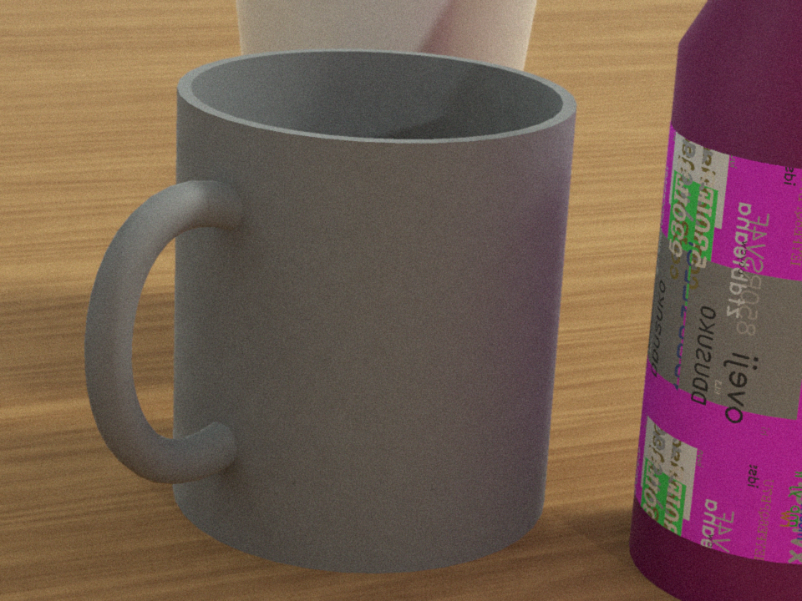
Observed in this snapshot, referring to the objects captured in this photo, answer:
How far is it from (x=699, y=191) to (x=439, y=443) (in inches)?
3.12

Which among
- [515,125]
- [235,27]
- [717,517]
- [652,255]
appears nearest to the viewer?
[717,517]

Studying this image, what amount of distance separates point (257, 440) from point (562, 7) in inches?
27.45

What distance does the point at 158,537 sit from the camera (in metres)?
0.44

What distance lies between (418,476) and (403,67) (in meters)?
0.11

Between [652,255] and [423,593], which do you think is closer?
[423,593]

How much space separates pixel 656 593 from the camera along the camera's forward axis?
0.43m

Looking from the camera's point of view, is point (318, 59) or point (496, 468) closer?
point (496, 468)

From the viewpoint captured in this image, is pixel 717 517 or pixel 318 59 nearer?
pixel 717 517

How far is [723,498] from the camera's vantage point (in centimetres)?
41.0

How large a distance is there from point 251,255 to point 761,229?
10.7 cm

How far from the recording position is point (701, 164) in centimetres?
39.6

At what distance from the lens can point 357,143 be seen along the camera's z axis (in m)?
0.40

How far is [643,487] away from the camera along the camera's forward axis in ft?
1.41

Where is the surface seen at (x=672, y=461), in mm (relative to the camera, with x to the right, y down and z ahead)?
(59, 35, 417)

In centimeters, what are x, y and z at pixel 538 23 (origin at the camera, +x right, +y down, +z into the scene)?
(7.4, -14.9, 103.2)

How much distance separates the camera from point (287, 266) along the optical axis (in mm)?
407

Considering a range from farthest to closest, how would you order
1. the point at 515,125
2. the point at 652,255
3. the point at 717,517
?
the point at 652,255 → the point at 515,125 → the point at 717,517

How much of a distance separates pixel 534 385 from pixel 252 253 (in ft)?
0.24

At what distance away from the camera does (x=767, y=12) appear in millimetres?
384

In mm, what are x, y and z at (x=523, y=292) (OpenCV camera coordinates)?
(27, -2, 422)

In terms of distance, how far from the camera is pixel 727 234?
0.39 metres

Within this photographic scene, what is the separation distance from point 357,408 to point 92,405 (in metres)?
0.06
